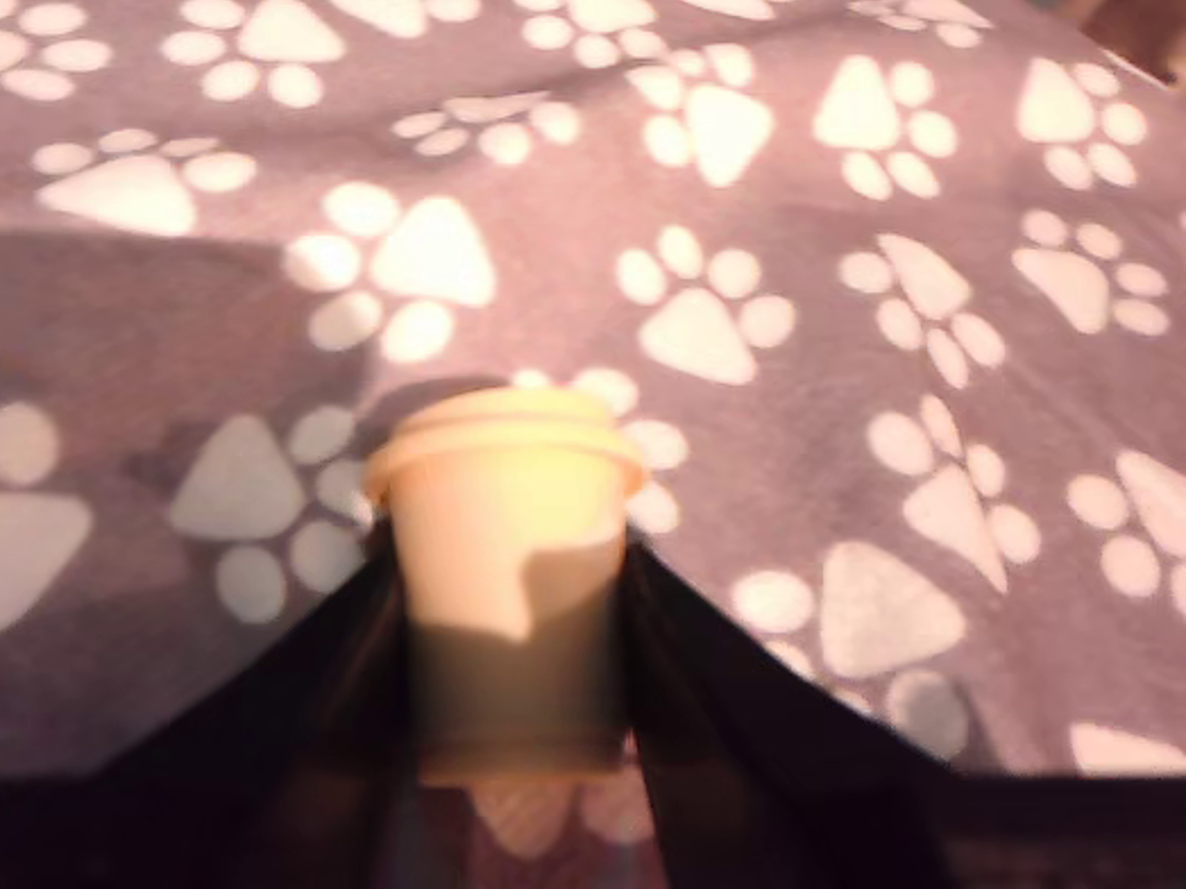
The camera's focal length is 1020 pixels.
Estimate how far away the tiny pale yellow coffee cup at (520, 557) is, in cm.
11.2
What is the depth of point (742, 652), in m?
0.097
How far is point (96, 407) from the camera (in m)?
0.144
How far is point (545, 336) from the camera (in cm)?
16.3
